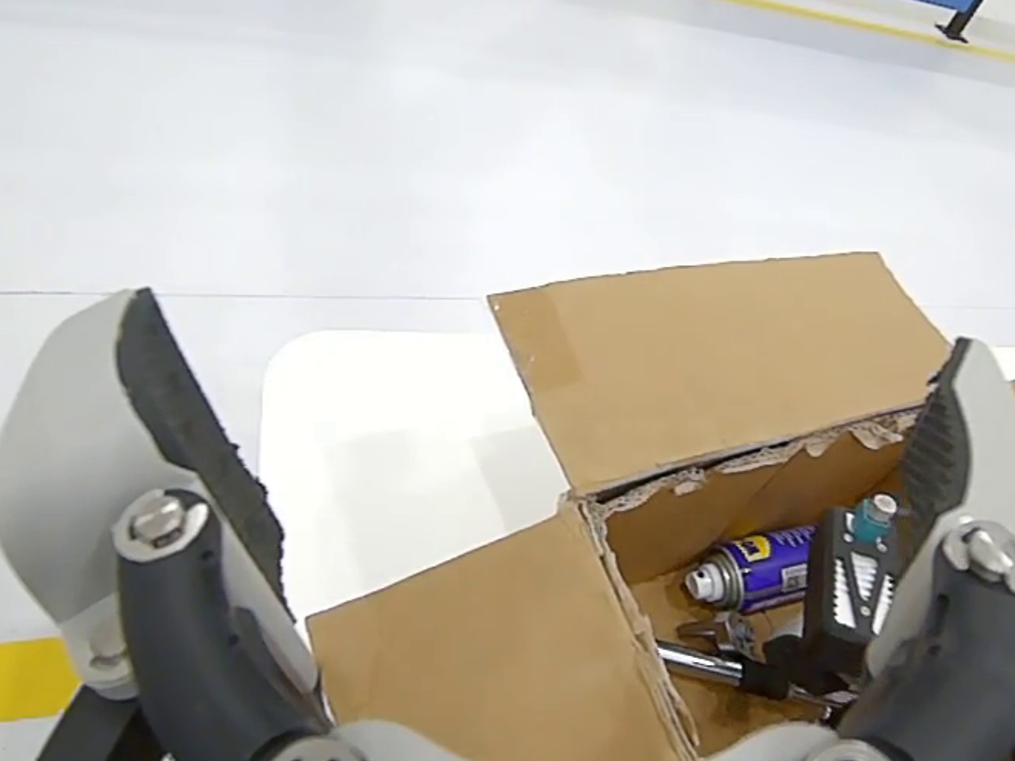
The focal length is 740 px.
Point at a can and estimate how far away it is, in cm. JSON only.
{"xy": [762, 568], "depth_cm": 46.8}
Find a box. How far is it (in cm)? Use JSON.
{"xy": [701, 405], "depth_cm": 38.6}
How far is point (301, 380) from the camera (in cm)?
51.3
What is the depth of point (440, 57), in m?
2.155
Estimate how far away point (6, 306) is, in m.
1.223
